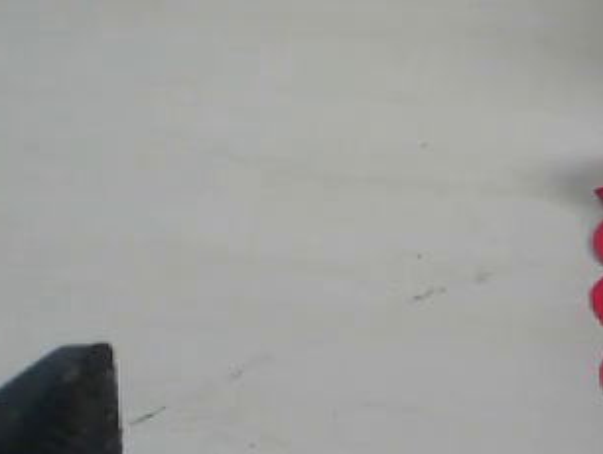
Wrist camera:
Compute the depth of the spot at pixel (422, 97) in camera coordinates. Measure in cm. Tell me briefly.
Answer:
The camera is 45.1cm from the spot at pixel (422, 97).
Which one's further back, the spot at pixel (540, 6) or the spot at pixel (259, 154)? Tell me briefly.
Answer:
the spot at pixel (540, 6)
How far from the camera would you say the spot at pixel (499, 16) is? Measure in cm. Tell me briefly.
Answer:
I'd estimate 51.3cm.
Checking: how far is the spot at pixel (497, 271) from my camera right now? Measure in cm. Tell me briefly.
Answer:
The spot at pixel (497, 271) sits about 35.6cm away.
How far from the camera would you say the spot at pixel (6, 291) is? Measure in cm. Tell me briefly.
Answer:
Somewhere near 35.8cm.
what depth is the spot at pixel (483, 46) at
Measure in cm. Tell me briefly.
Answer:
Roughly 48.8cm from the viewpoint.
